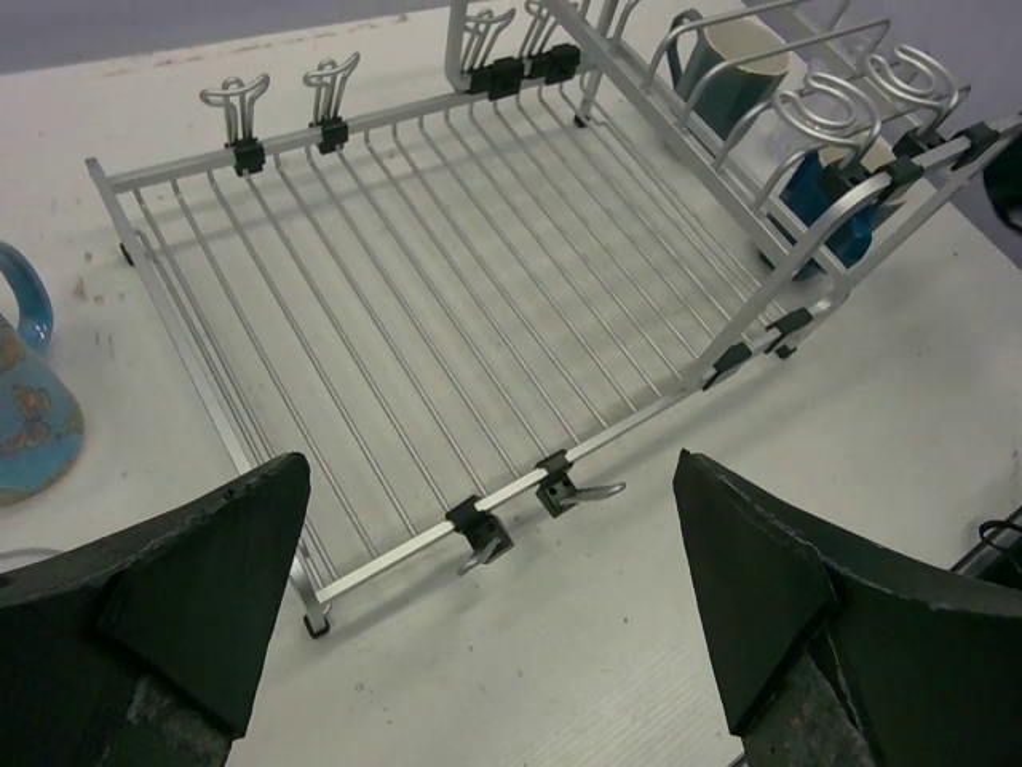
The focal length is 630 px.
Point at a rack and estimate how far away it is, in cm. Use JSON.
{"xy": [438, 294], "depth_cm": 47.7}
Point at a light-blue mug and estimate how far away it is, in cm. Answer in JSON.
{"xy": [40, 414], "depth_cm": 32.3}
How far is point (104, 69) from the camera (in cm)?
52.0
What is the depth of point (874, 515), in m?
0.466
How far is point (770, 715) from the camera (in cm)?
9.1
